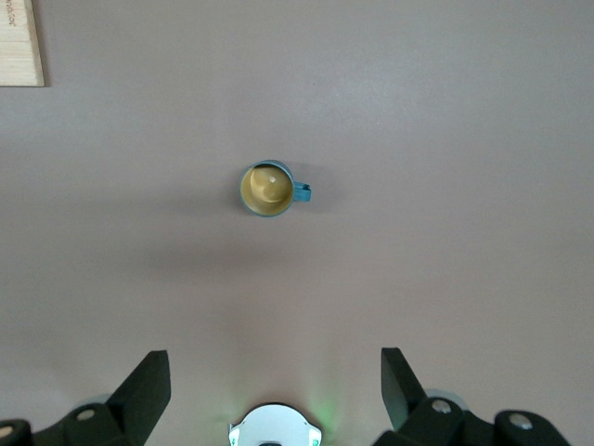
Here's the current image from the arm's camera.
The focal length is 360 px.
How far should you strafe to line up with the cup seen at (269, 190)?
Seen from the wrist camera, the cup seen at (269, 190) is offset from the fingertips by 3.4 centimetres to the left.
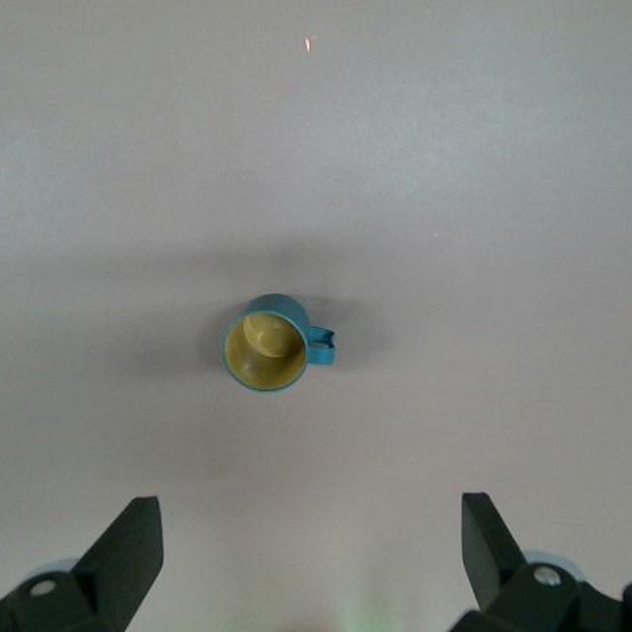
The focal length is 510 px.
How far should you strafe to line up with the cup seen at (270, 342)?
Seen from the wrist camera, the cup seen at (270, 342) is offset from the fingertips by 6.8 centimetres to the left.
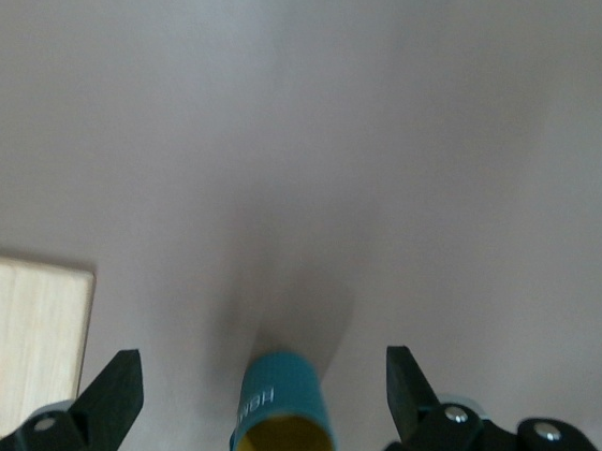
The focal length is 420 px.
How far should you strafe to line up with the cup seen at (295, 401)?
Seen from the wrist camera, the cup seen at (295, 401) is offset from the fingertips by 1.4 centimetres to the right.
